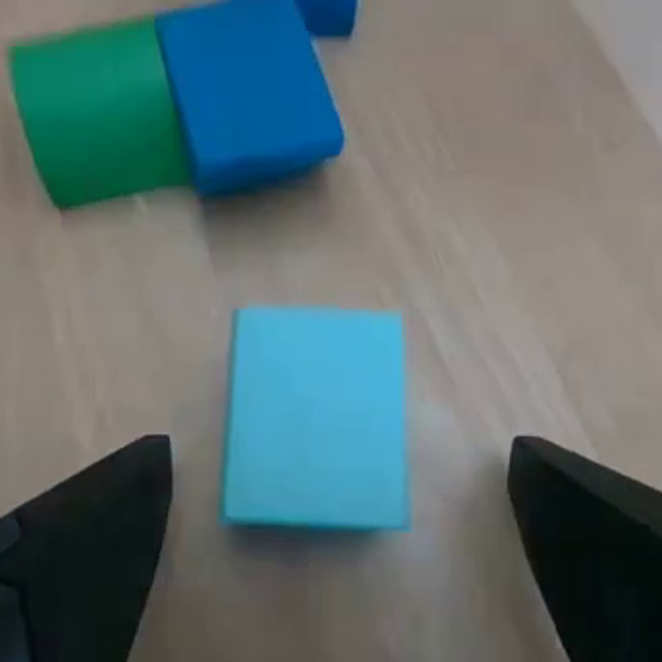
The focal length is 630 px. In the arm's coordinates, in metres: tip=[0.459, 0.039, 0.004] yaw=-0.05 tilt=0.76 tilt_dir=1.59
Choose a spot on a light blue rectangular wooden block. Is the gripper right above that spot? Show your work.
Light blue rectangular wooden block: pixel (317, 417)
Where the gripper would land: (343, 456)
Offset right in the picture ≈ -0.004 m
Offset up in the picture ≈ 0.005 m
Picture right, in the arm's axes = (cos(yaw), sin(yaw)) = (cos(-0.05), sin(-0.05)) = (0.999, -0.050)
Picture up, in the arm's axes = (-sin(yaw), cos(yaw)) = (0.050, 0.999)
Move = offset right × picture right + offset up × picture up = -0.004 × (0.999, -0.050) + 0.005 × (0.050, 0.999) = (-0.004, 0.005) m
Target = tip + move = (0.459, 0.039) + (-0.004, 0.005) = (0.455, 0.044) m
Length of the move = √((-0.004)² + 0.005²) = 0.006 m
Lined up (within 0.02 m)? 0.006 < 0.02, so yes
